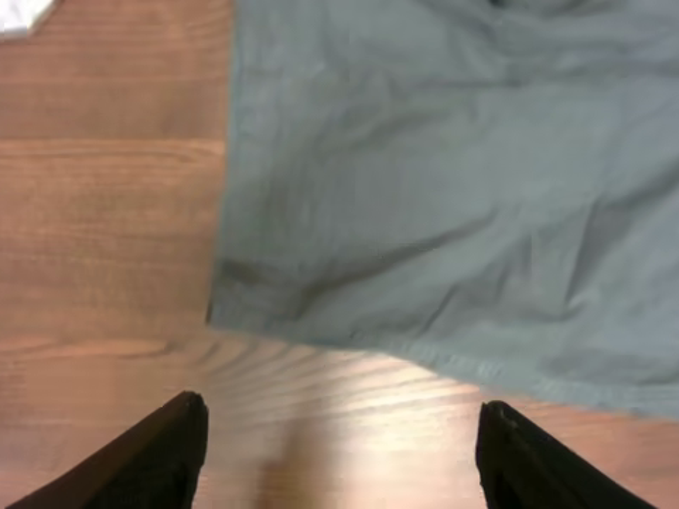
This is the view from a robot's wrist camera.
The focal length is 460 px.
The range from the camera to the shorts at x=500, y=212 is 347 millimeters.
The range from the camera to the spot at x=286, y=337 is 375 millimeters.
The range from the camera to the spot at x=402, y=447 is 392 millimeters.
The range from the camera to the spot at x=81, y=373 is 390 millimeters.
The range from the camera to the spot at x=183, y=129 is 343 millimeters.
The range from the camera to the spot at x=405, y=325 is 369 millimeters.
